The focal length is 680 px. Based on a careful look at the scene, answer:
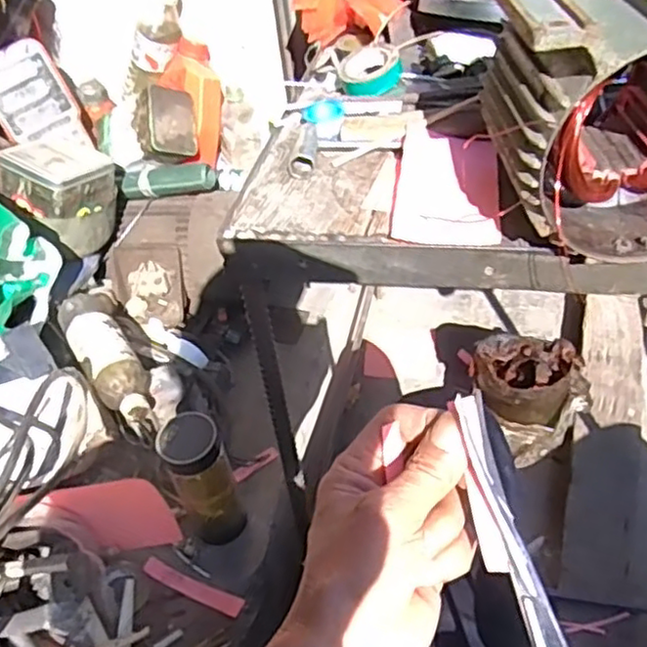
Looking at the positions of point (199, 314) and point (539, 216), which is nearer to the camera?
point (539, 216)

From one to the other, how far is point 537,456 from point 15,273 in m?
0.798

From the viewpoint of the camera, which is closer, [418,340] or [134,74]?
[134,74]

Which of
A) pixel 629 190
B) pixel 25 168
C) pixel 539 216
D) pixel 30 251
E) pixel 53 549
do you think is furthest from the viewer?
pixel 25 168

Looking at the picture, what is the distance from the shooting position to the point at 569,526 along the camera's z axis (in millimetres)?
923

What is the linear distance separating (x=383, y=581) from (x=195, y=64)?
91.7cm

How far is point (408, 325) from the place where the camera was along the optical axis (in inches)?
53.13

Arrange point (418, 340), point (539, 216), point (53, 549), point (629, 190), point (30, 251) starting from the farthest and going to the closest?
point (418, 340), point (30, 251), point (53, 549), point (629, 190), point (539, 216)

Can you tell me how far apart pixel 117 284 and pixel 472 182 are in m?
0.638

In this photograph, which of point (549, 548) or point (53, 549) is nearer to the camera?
point (53, 549)

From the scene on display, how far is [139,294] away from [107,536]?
0.380m

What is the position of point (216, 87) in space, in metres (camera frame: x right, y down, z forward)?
(-0.164, -0.361, 1.033)

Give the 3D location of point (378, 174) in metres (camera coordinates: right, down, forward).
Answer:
(0.049, -0.133, 0.602)

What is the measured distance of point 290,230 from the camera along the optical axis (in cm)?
55.4

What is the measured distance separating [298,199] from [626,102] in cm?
27.8

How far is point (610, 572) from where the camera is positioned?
2.810 ft

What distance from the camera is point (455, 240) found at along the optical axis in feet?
1.681

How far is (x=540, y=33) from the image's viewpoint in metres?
0.375

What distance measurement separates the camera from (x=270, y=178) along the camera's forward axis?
615mm

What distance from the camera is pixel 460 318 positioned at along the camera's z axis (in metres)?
1.361

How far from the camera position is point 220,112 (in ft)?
3.472

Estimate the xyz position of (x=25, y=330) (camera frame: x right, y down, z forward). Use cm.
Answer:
(-35.4, 0.9, 80.4)

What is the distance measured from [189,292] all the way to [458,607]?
2.250 ft
